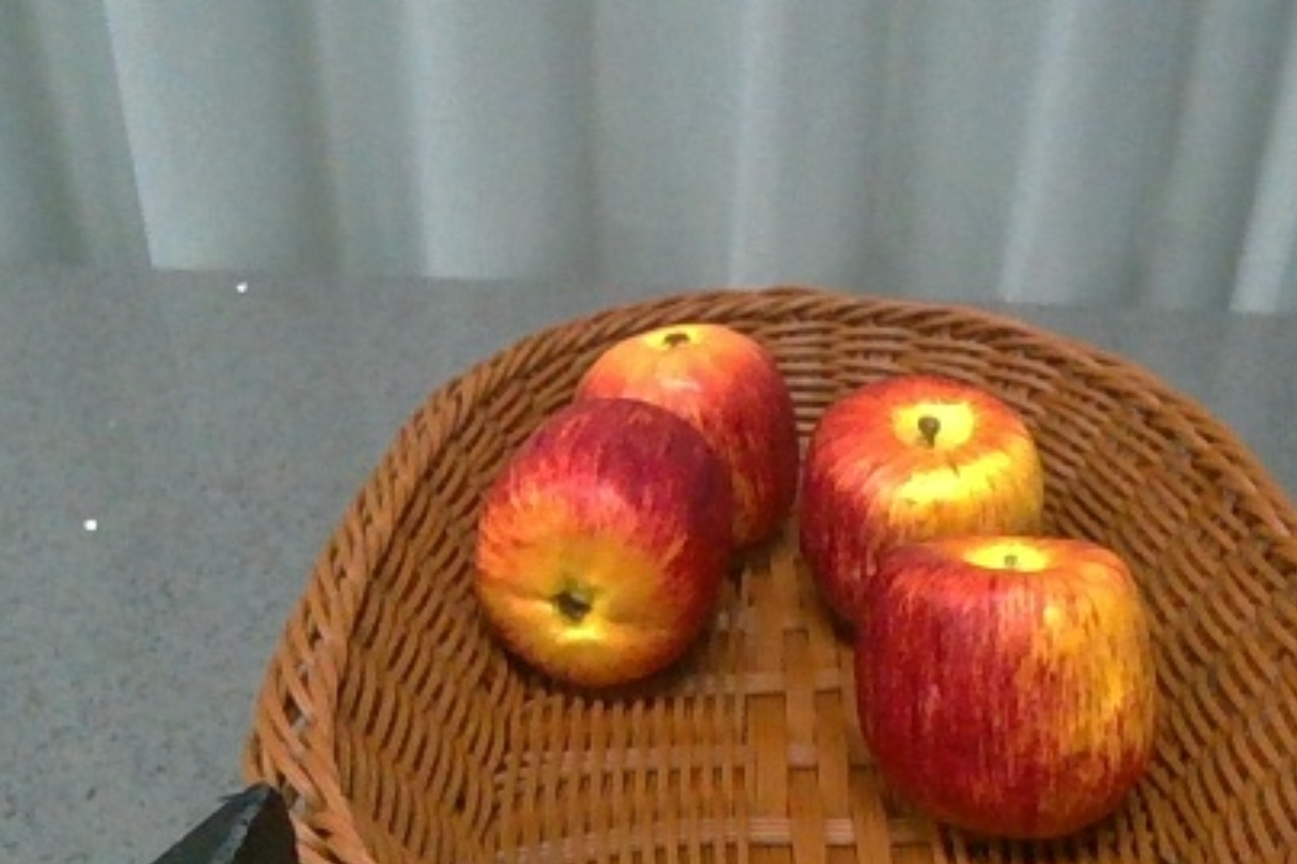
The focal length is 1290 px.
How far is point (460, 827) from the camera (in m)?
0.283
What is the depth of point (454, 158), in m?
0.651
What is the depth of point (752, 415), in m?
0.370
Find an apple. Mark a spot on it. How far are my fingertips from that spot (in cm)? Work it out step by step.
Where the fingertips would meet: pixel (807, 806), depth ≈ 10.2 cm
Apple: pixel (1006, 701), depth ≈ 26.2 cm
Ahead = object depth - fingertip depth = 26.2 - 10.2 = 16.0 cm
Right of the fingertips ≈ 5.5 cm
Down from the fingertips ≈ 1.2 cm
Straight-line distance = sqrt(ahead^2 + right^2 + down^2) = sqrt(16.0^2 + 5.5^2 + 1.2^2) = 17.0 cm
